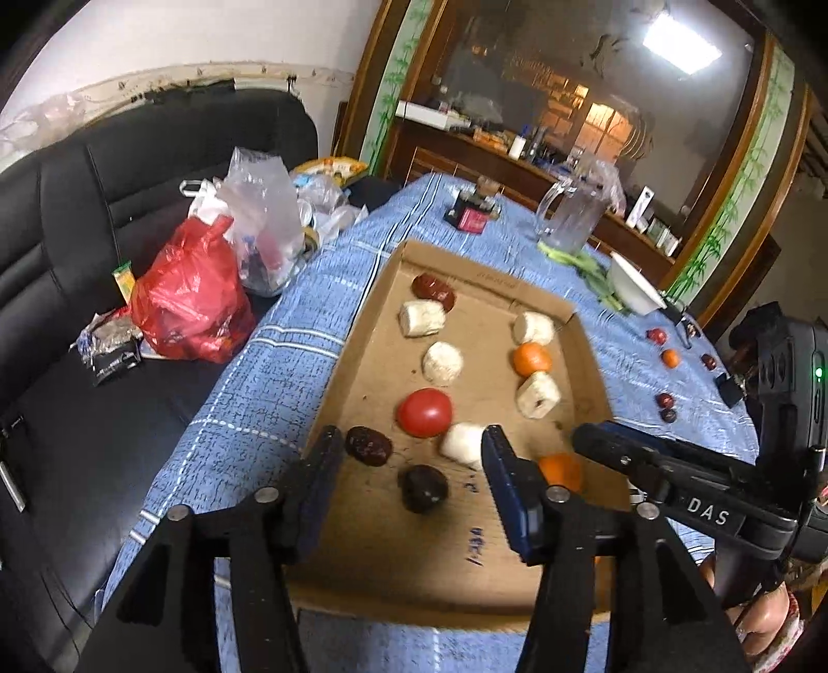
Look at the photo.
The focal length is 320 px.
The breadth of the tomato at (424, 414) is about three centimetres.
The estimated width of the dark fruit at (366, 444) is three centimetres.
In camera coordinates, the shallow cardboard tray has a depth of fourteen centimetres.
Along the camera's viewing axis, the tomato at (424, 414) is eighteen centimetres out.
